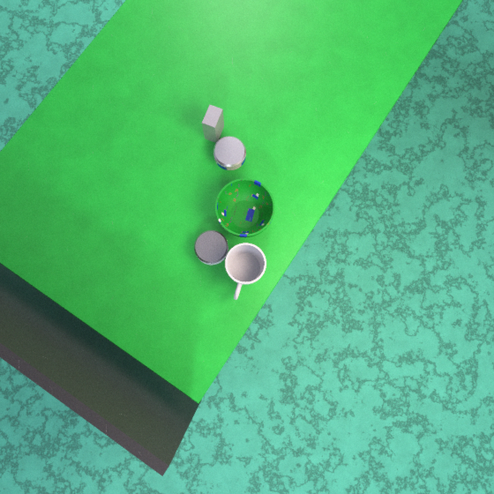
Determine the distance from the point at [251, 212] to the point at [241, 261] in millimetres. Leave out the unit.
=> 134
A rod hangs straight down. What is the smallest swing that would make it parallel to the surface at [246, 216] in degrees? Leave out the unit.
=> 90
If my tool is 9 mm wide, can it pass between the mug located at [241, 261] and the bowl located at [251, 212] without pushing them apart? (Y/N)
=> Y
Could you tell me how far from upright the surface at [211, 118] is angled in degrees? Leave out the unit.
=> 90
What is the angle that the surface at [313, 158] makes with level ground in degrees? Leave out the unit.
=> 0
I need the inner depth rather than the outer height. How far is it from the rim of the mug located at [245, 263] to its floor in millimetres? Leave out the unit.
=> 80
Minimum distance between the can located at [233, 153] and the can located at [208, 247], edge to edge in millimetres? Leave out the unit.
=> 171
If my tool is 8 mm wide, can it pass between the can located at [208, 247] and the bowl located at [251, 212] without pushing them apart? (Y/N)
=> Y
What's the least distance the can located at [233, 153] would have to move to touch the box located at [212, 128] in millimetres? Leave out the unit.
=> 7
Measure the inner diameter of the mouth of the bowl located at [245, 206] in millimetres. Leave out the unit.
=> 137
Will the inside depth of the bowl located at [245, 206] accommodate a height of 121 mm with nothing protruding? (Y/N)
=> N
